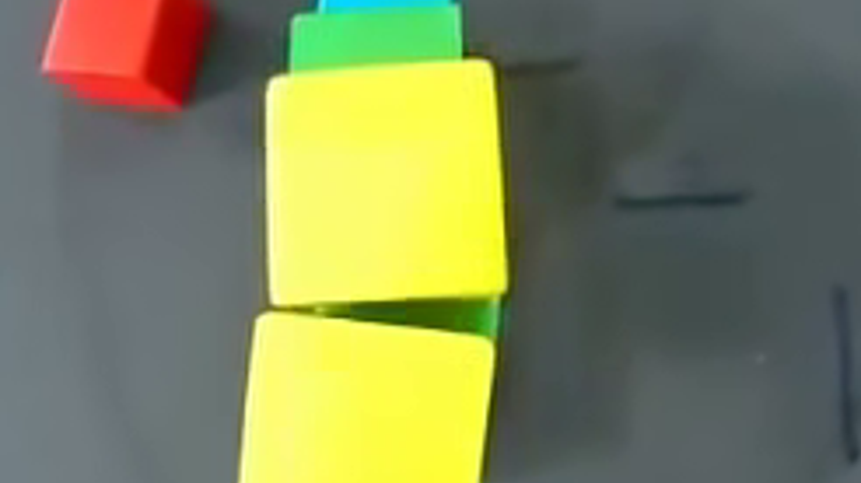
The distance between the lens and the yellow cubes is 9.1 cm.
In reality, the yellow cubes is 3.0 cm wide.
